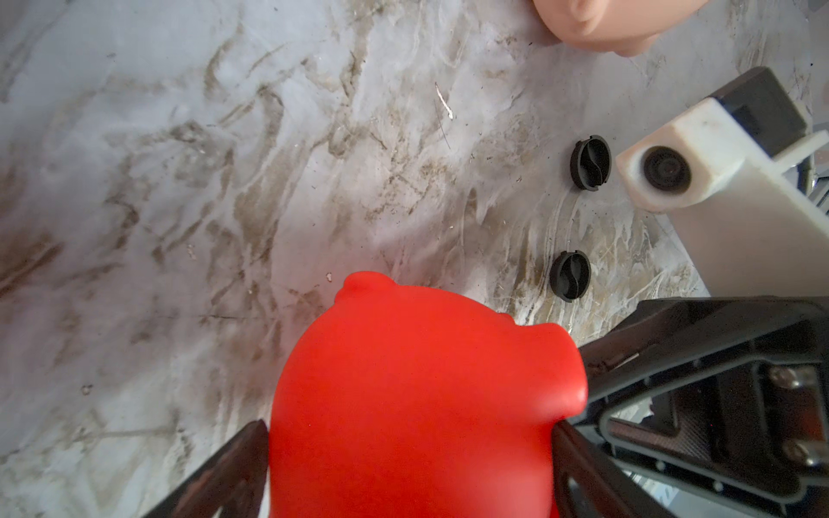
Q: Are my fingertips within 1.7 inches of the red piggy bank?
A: yep
